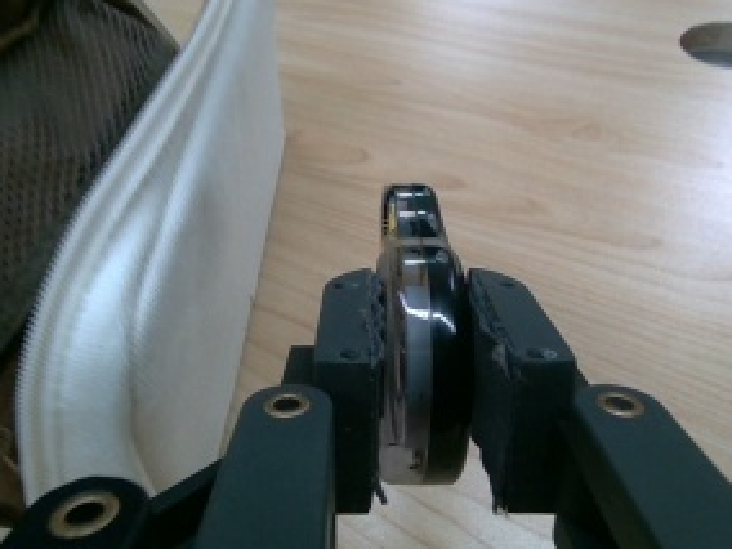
The 3D distance between pixel (60, 81) and pixel (91, 259) comes to 148 millimeters.
Between pixel (506, 323) and pixel (60, 81), the one more in the foreground is pixel (506, 323).
The camera's distance to pixel (666, 9) comes out to 332 millimeters.
Pixel (681, 344) sits 187 millimeters from the camera.
Of pixel (398, 542) and pixel (197, 253), the camera is closer to pixel (197, 253).
The camera sees pixel (91, 259) at a depth of 94 millimeters.
The segment joining pixel (681, 344) and pixel (197, 253) has a length of 160 millimeters.
